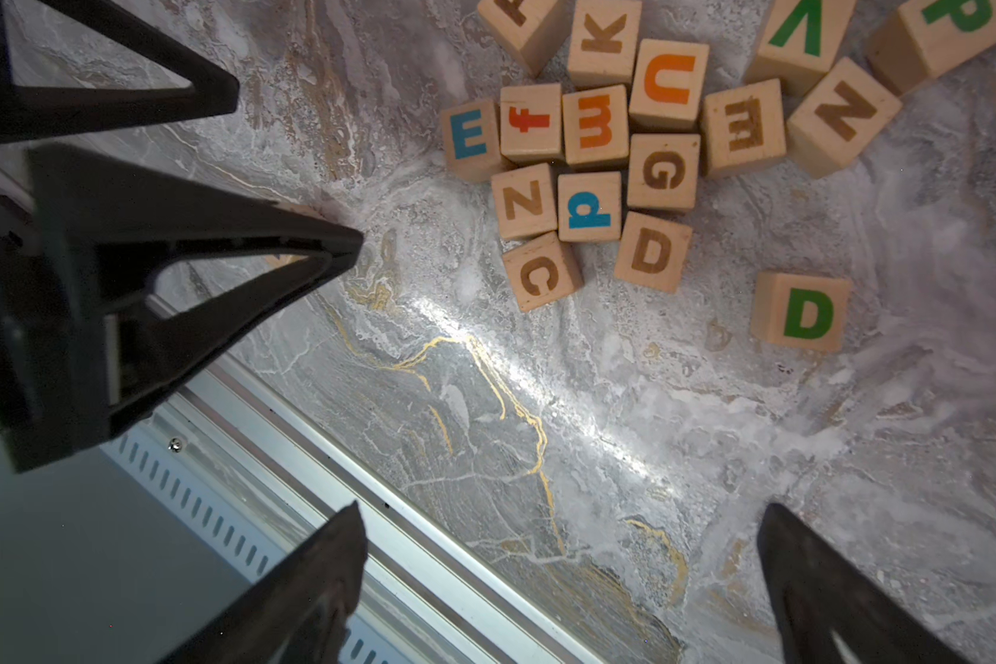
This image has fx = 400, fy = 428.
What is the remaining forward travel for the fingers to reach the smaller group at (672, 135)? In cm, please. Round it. 13
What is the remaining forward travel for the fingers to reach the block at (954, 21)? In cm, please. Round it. 12
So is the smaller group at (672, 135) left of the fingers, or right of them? right
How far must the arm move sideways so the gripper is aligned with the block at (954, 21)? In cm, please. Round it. right by 15
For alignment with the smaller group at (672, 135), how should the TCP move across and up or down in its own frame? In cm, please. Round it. right by 5, up by 7
